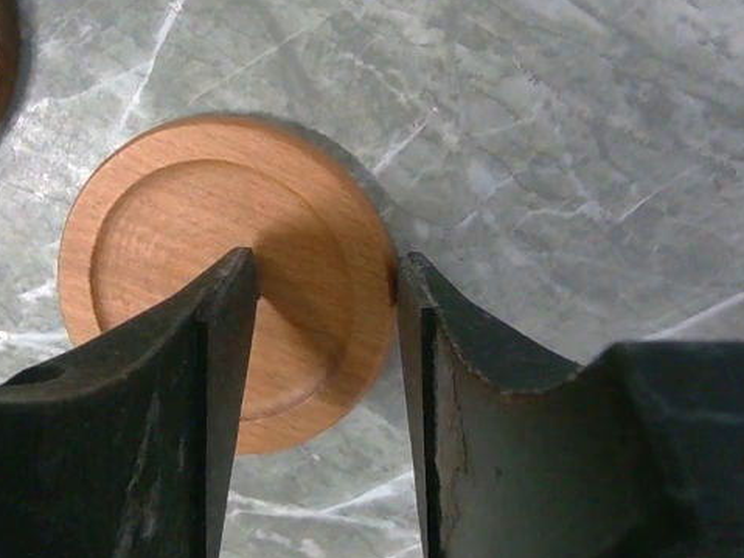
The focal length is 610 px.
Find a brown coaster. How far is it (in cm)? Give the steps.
Pixel: (199, 188)
Opposite edges: (93, 176), (379, 369)
Size in pixels = sqrt((379 - 93)^2 + (369 - 176)^2) = 345 px
True size ≈ 8.7 cm
Depth = focal length * true size / size in pixels = 610 * 8.7 / 345 = 15.4 cm
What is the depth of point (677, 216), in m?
0.143
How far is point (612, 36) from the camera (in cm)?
13.8
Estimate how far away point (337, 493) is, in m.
0.169
